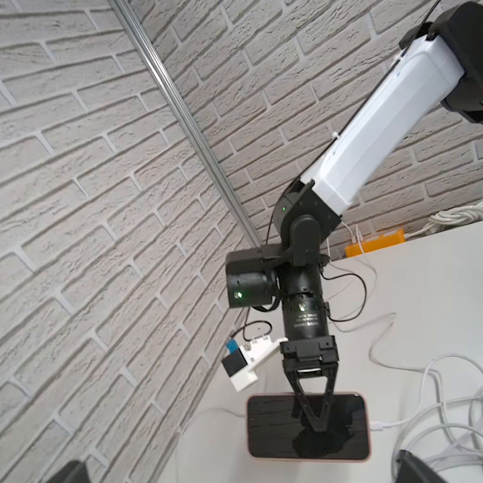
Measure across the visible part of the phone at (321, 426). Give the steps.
Real size ≈ 14.8 cm
Edge pixels: (247, 426), (367, 427)
Apparent size = √((367 − 247)² + (427 − 426)²) = 120 px
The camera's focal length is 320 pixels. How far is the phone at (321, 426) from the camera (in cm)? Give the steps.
Distance from the camera = focal length × real size / apparent size = 320 × 14.8 / 120 = 39.5 cm
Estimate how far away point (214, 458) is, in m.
0.596
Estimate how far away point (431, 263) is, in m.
0.690
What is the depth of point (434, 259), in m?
0.690
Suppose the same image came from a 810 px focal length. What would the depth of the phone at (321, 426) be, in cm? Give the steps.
Distance from the camera = focal length × real size / apparent size = 810 × 14.8 / 120 = 99.9 cm
